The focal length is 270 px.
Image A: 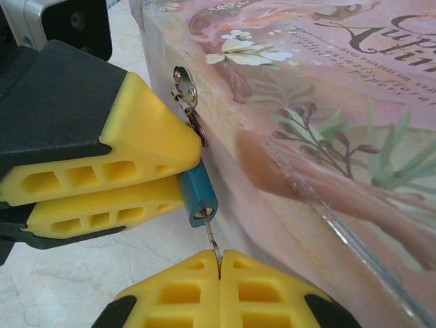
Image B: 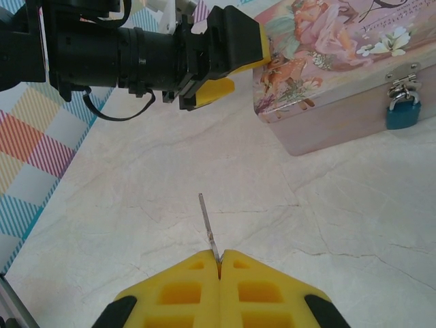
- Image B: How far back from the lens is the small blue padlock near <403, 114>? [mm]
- 230 mm.
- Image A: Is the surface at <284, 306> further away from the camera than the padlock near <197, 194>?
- No.
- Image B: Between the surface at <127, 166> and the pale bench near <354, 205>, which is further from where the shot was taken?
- The surface at <127, 166>.
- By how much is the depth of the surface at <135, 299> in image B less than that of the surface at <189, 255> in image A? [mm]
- 133 mm.
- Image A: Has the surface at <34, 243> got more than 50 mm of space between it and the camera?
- Yes.
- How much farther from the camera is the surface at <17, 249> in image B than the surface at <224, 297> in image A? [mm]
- 612 mm.
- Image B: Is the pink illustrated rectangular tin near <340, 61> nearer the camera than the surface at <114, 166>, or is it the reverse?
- The pink illustrated rectangular tin near <340, 61>.
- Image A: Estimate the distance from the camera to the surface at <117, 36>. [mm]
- 474 mm.
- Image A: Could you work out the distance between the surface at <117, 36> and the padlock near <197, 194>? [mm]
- 477 mm.
